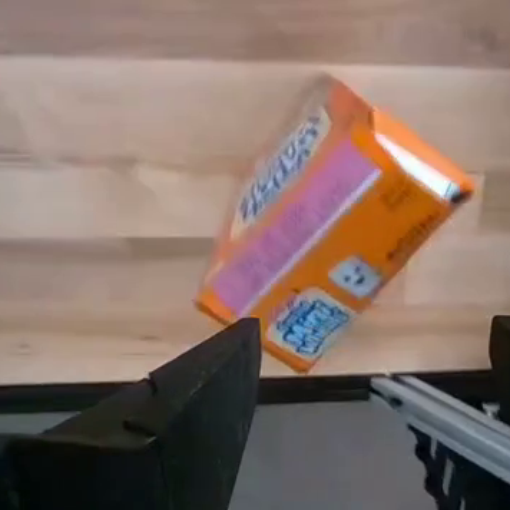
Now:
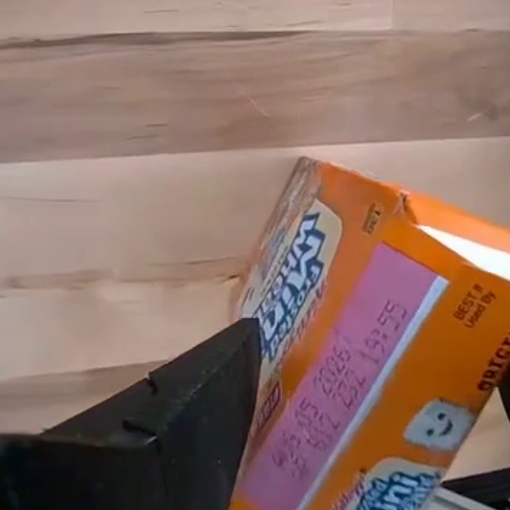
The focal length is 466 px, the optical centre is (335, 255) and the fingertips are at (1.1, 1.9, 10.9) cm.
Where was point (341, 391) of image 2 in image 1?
[294, 234]
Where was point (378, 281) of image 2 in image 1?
[340, 165]
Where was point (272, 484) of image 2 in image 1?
[234, 286]
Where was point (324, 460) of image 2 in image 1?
[271, 277]
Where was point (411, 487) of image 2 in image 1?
[326, 315]
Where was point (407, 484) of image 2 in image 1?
[324, 312]
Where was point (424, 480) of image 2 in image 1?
[336, 313]
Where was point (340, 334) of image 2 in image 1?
[306, 196]
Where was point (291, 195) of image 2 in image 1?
[306, 102]
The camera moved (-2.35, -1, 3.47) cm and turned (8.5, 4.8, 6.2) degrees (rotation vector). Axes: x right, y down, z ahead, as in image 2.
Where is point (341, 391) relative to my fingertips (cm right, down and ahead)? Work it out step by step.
In image 1: (294, 234)
Lens distortion: small
Without the rotation = (294, 234) rotated by (-8.5, -4.8, -6.2) degrees = (256, 310)
Shift in x = 256 - 341 = -85 px
Pixels from centre = 256 - 335 = -79 px
Depth = (focal length * move right - pixels from centre * move ahead) / shift = (466 * (-2.35) - (-79) * 3.47) / (-85) = (-1095.1 - (-274.13)) / (-85) = -820.97 / (-85) = 9.7 cm
Right of the camera = (x - centre x) * depth / focal length = (341 - 335) * 9.7 / 466 = 0.1 cm
Down from the camera = (y - centre y) * depth / focal length = (391 - 255) * 9.7 / 466 = 2.8 cm
Offset = (right, down, depth) - fingertips = (0.1, 2.8, 9.7) - (1.1, 1.9, 10.9) = (-1.0, 0.9, -1.2) cm
Between the fingers? yes
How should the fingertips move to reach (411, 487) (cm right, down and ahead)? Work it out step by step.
In image 1: (326, 315)
Lens distortion: small
Without the rotation = (326, 315) rotated by (-8.5, -4.8, -6.2) degrees = (297, 390)
Shift in x = 297 - 411 = -114 px
Pixels from centre = 297 - 335 = -38 px
Depth = (focal length * move right - pixels from centre * move ahead) / shift = (466 * (-2.35) - (-38) * 3.47) / (-114) = (-1095.1 - (-131.86)) / (-114) = -963.24 / (-114) = 8.4 cm
Right of the camera = (x - centre x) * depth / focal length = (411 - 335) * 8.4 / 466 = 1.4 cm
Down from the camera = (y - centre y) * depth / focal length = (487 - 255) * 8.4 / 466 = 4.2 cm
Offset = (right, down, depth) - fingertips = (1.4, 4.2, 8.4) - (1.1, 1.9, 10.9) = (0.3, 2.3, -2.5) cm
Between the fingers? maybe
